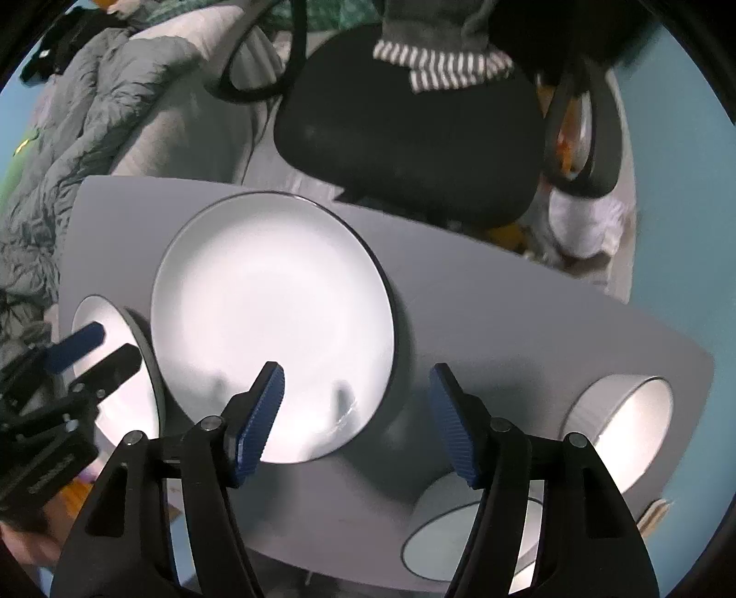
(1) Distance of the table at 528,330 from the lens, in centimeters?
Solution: 17.2
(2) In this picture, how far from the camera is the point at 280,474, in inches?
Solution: 8.0
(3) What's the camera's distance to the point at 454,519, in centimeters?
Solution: 12.5
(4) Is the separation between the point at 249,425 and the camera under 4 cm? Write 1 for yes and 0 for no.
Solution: 0
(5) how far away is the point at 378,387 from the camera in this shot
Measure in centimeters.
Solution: 15.2
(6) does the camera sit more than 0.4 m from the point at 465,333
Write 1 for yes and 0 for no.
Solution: 0
